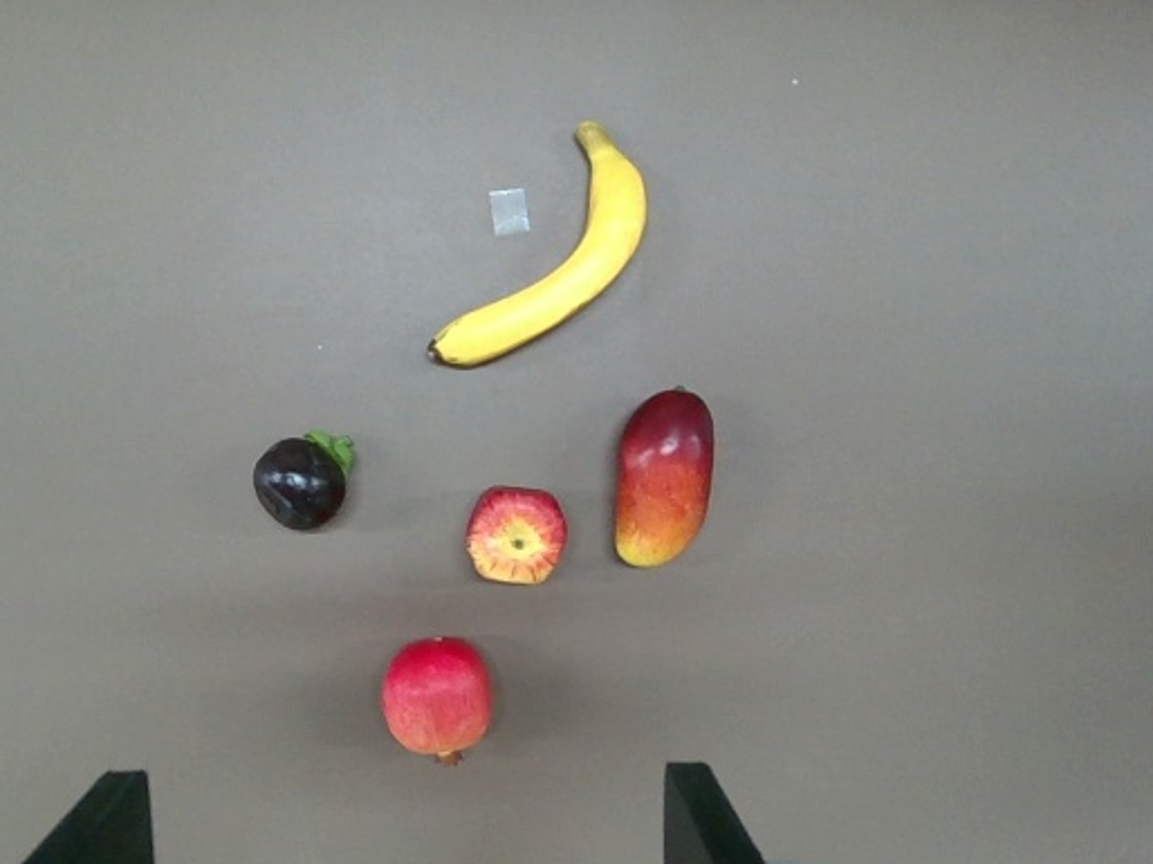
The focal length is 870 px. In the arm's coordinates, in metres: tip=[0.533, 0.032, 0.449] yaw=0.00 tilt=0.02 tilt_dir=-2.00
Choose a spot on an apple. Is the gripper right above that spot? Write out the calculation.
Apple: at (514, 535)
Spot straight below the gripper: (459, 478)
Offset right in the picture ≈ 0.036 m
Offset up in the picture ≈ -0.031 m
Picture right, in the arm's axes = (cos(yaw), sin(yaw)) = (cos(0.00), sin(0.00)) = (1.000, 0.000)
Picture up, in the arm's axes = (-sin(yaw), cos(yaw)) = (0.000, 1.000)
Move = offset right × picture right + offset up × picture up = 0.036 × (1.000, 0.000) + (-0.031) × (0.000, 1.000) = (0.036, -0.031) m
New position = tip + move = (0.533, 0.032) + (0.036, -0.031) = (0.569, 0.001) m
Length of the move = √(0.036² + (-0.031)²) = 0.048 m
Lined up (within 0.02 m)? 0.048 ≥ 0.02, so no
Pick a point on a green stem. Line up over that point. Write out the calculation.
Green stem: at (337, 449)
Spot straight below the gripper: (459, 478)
Offset right in the picture ≈ -0.083 m
Offset up in the picture ≈ 0.024 m
Picture right, in the arm's axes = (cos(yaw), sin(yaw)) = (cos(0.00), sin(0.00)) = (1.000, 0.000)
Picture up, in the arm's axes = (-sin(yaw), cos(yaw)) = (0.000, 1.000)
Move = offset right × picture right + offset up × picture up = -0.083 × (1.000, 0.000) + 0.024 × (0.000, 1.000) = (-0.083, 0.024) m
New position = tip + move = (0.533, 0.032) + (-0.083, 0.024) = (0.450, 0.056) m
Length of the move = √((-0.083)² + 0.024²) = 0.086 m
Lined up before moving (within 0.02 m)? 0.086 ≥ 0.02, so no
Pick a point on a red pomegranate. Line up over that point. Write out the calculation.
Red pomegranate: at (438, 696)
Spot straight below the gripper: (459, 478)
Offset right in the picture ≈ -0.015 m
Offset up in the picture ≈ -0.136 m
Picture right, in the arm's axes = (cos(yaw), sin(yaw)) = (cos(0.00), sin(0.00)) = (1.000, 0.000)
Picture up, in the arm's axes = (-sin(yaw), cos(yaw)) = (0.000, 1.000)
Move = offset right × picture right + offset up × picture up = -0.015 × (1.000, 0.000) + (-0.136) × (0.000, 1.000) = (-0.015, -0.136) m
New position = tip + move = (0.533, 0.032) + (-0.015, -0.136) = (0.518, -0.104) m
Length of the move = √((-0.015)² + (-0.136)²) = 0.137 m
Lined up before moving (within 0.02 m)? 0.137 ≥ 0.02, so no
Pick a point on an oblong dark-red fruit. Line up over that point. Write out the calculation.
Oblong dark-red fruit: at (667, 479)
Spot straight below the gripper: (459, 478)
Offset right in the picture ≈ 0.135 m
Offset up in the picture ≈ 0.004 m
Picture right, in the arm's axes = (cos(yaw), sin(yaw)) = (cos(0.00), sin(0.00)) = (1.000, 0.000)
Picture up, in the arm's axes = (-sin(yaw), cos(yaw)) = (0.000, 1.000)
Move = offset right × picture right + offset up × picture up = 0.135 × (1.000, 0.000) + 0.004 × (0.000, 1.000) = (0.135, 0.004) m
New position = tip + move = (0.533, 0.032) + (0.135, 0.004) = (0.668, 0.036) m
Length of the move = √(0.135² + 0.004²) = 0.135 m
Lined up before moving (within 0.02 m)? 0.135 ≥ 0.02, so no
